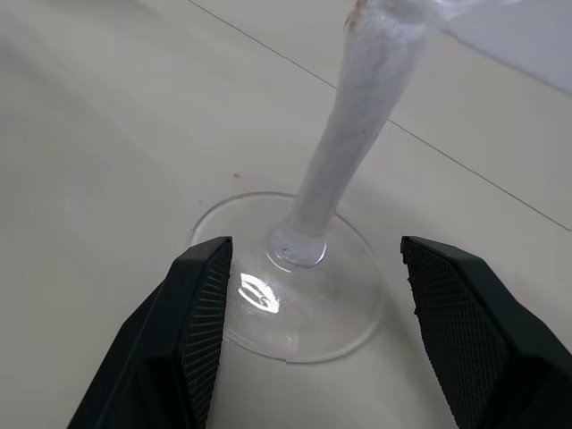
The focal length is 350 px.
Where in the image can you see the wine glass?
(309, 260)

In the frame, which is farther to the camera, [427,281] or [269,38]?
[269,38]

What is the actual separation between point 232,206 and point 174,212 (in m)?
0.022

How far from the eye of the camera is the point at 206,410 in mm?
73

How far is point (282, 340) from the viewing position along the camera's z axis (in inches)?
4.12

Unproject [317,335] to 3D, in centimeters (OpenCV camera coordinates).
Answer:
(1.1, 3.7, 10.8)

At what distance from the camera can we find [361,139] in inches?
3.11

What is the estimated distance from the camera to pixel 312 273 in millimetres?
122

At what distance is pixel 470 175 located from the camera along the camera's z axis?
0.725 ft

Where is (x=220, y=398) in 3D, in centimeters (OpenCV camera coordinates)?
(-1.5, 4.6, 8.8)

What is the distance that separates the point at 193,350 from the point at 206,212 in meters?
0.075

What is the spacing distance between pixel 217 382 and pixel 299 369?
0.94 inches

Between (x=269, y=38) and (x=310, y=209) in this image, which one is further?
(x=269, y=38)

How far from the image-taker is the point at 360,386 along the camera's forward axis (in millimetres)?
101

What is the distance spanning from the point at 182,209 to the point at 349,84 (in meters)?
0.082

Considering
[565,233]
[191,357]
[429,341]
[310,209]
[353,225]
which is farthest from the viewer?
[565,233]

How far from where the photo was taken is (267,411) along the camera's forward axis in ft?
0.295

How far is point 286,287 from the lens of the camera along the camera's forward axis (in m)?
0.116
